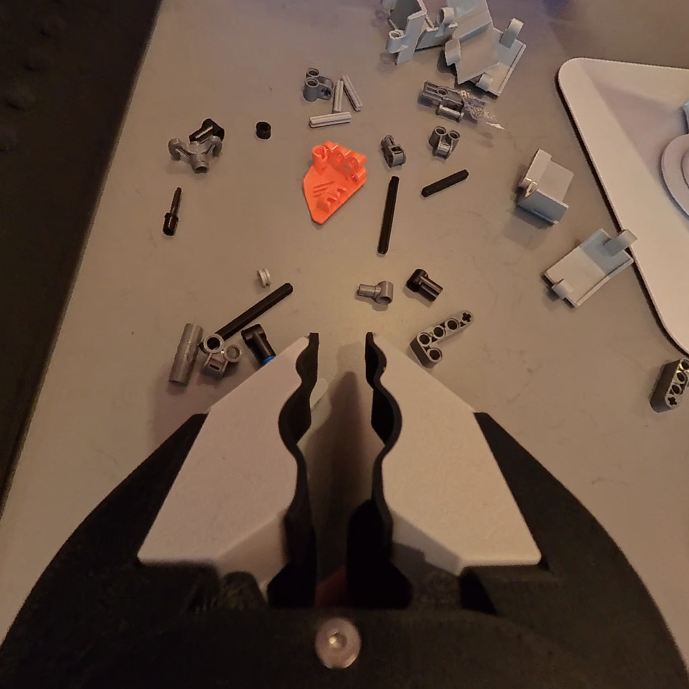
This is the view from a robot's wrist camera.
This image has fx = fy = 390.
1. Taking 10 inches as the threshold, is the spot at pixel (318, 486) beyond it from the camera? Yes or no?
No.
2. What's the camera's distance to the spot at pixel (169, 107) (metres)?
~0.204 metres.
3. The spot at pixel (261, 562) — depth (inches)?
~2.6 inches.
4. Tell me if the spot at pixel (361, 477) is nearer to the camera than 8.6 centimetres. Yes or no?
No.
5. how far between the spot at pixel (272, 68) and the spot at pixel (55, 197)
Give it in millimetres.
~141 millimetres.
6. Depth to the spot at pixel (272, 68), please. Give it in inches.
~9.0 inches.
